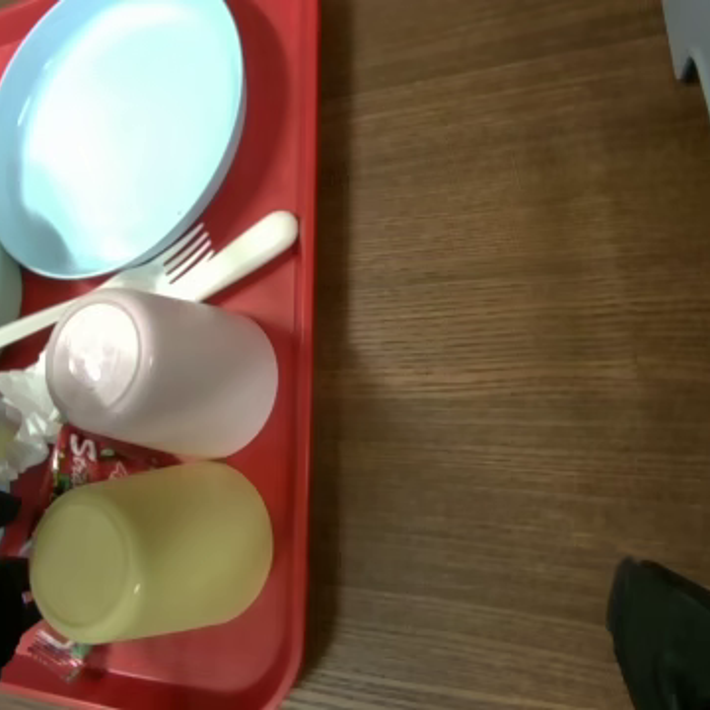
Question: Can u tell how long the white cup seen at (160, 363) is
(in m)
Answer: 0.100 meters

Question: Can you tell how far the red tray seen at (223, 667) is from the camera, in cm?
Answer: 29.4 centimeters

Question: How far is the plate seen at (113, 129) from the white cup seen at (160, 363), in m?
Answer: 0.203 meters

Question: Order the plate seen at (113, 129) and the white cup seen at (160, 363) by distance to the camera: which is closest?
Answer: the white cup

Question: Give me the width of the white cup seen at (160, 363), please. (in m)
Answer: 0.061 meters

